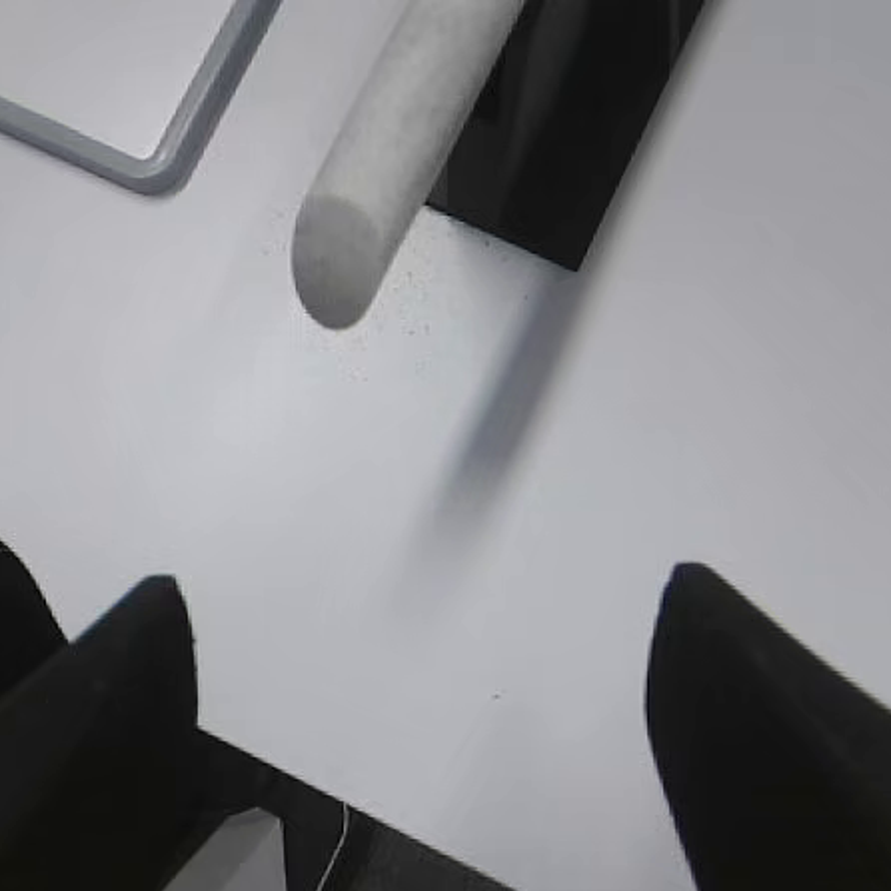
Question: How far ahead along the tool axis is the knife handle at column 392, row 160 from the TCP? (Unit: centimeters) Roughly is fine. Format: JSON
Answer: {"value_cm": 9}

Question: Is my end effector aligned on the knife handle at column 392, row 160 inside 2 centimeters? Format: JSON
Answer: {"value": false}

